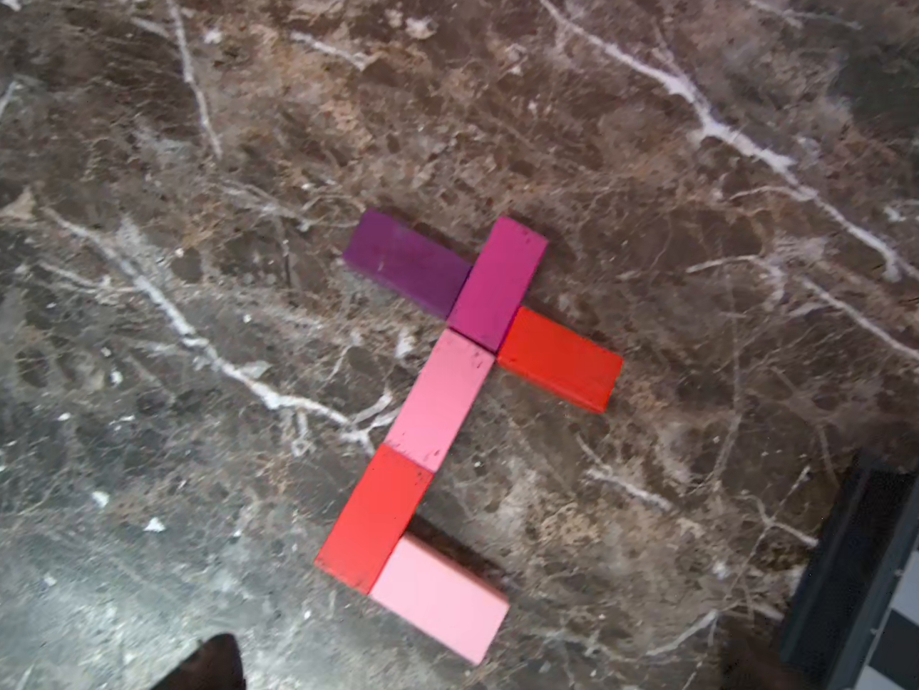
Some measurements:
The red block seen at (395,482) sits fourteen centimetres from the gripper's fingertips.
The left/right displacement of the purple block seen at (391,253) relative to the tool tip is five centimetres to the left.
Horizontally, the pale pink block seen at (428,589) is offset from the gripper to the left.
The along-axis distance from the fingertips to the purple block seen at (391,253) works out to eighteen centimetres.
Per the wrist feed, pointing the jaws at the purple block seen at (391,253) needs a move up.
